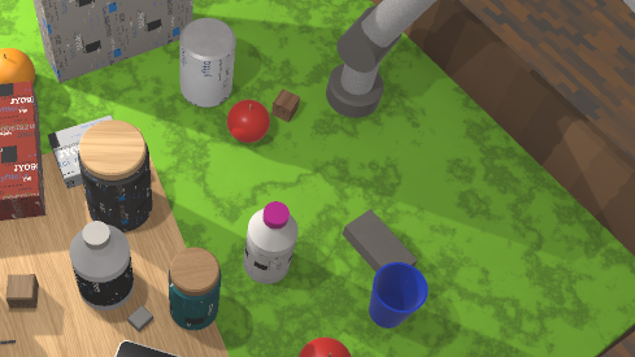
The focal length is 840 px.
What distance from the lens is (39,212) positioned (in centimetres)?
105.1

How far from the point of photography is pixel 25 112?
107.7cm

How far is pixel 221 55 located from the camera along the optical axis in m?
1.10

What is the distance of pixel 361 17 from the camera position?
1116 millimetres

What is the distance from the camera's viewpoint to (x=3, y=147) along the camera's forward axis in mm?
1045

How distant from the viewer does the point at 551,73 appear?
2569mm

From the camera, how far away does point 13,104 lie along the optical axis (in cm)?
108.1

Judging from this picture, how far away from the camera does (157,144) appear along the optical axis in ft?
3.75

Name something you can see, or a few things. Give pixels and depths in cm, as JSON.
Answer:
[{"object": "block", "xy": [285, 105], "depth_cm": 117.1}, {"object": "jar", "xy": [194, 288], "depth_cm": 91.0}]

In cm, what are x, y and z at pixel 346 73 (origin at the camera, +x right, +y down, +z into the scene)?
(3.8, -14.4, 116.9)
